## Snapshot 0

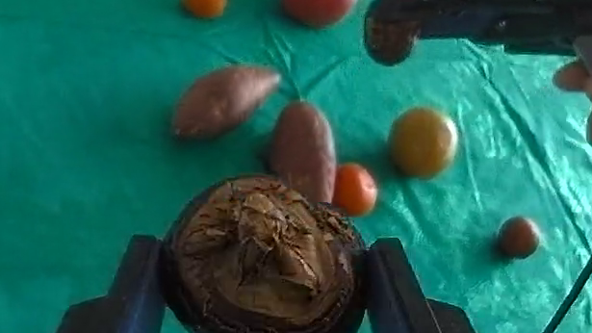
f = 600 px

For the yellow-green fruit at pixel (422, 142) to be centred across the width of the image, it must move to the left.
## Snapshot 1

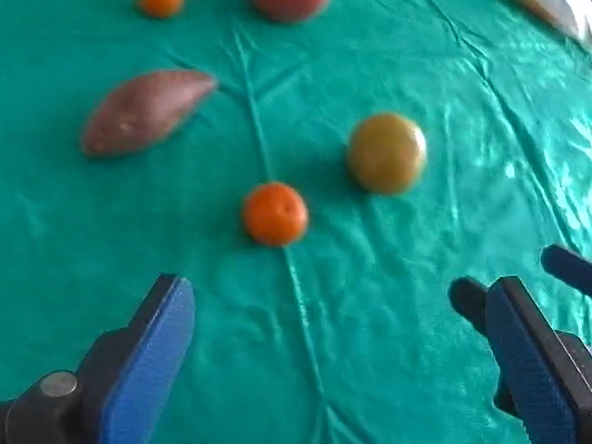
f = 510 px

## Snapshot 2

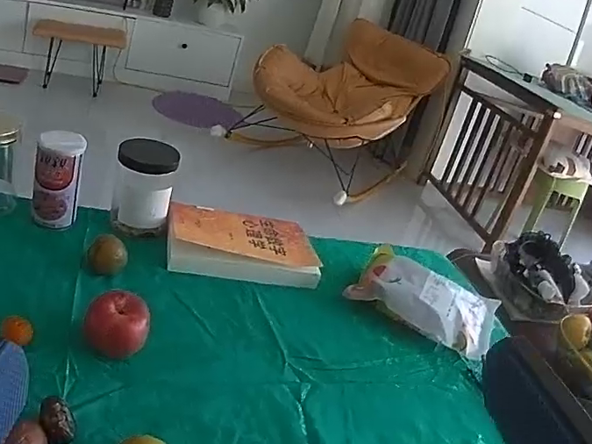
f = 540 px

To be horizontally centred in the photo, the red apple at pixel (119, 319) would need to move right.
